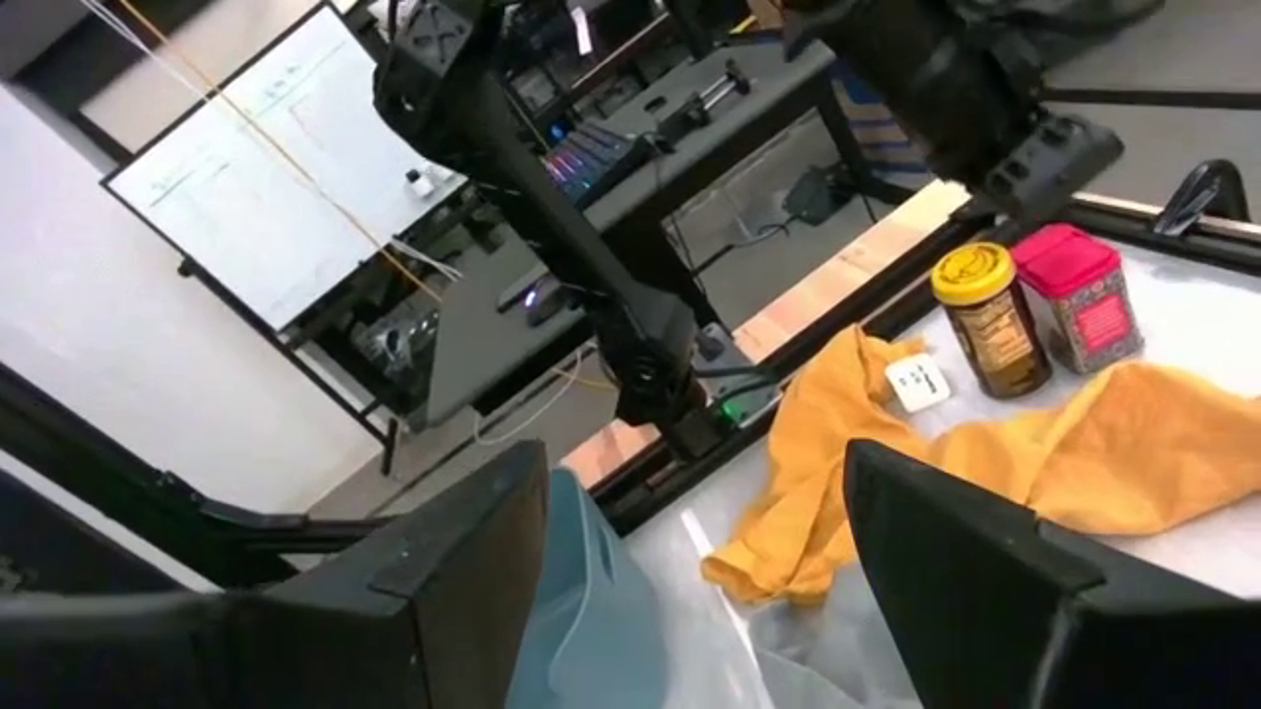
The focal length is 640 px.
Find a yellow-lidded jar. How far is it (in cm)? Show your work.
Location: (978, 292)
Edge pixels: (964, 248), (1014, 395)
Span in pixels = sqrt((1014 - 964)**2 + (395 - 248)**2) = 155 px
True span ~ 11.0 cm
Depth = focal length * true span / span in pixels = 640 * 11.0 / 155 = 45.4 cm
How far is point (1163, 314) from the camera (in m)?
0.44
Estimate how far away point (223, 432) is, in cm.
330.1
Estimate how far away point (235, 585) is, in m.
0.51
